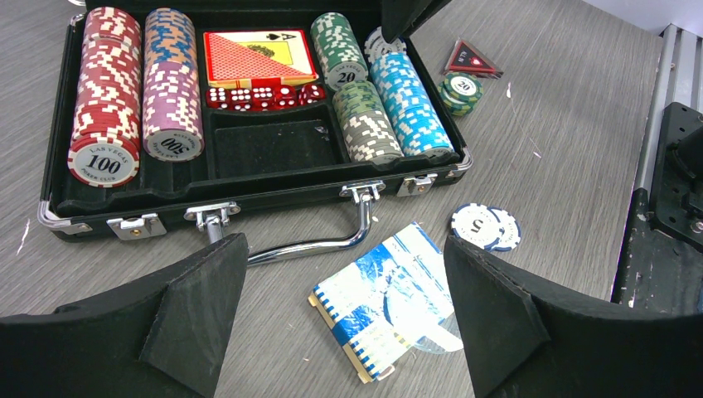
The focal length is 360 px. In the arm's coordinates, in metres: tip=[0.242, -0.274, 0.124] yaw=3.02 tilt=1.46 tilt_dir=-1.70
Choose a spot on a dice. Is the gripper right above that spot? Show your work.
Dice: at (311, 94)
Going straight down, the gripper lands at: (327, 307)
Gap right in the image ≈ -0.022 m
Gap up in the image ≈ 0.178 m
Image right, in the arm's axes = (cos(yaw), sin(yaw)) = (cos(3.02), sin(3.02)) = (-0.993, 0.121)
Image up, in the arm's axes = (-sin(yaw), cos(yaw)) = (-0.121, -0.993)
Move = gap right × image right + gap up × image up = -0.022 × (-0.993, 0.121) + 0.178 × (-0.121, -0.993) = (0.000, -0.179) m
New position = tip + move = (0.242, -0.274) + (0.000, -0.179) = (0.242, -0.453) m
Length of the move = √(0.000² + (-0.179)²) = 0.179 m
Lined up (within 0.02 m)? 0.179 ≥ 0.02, so no
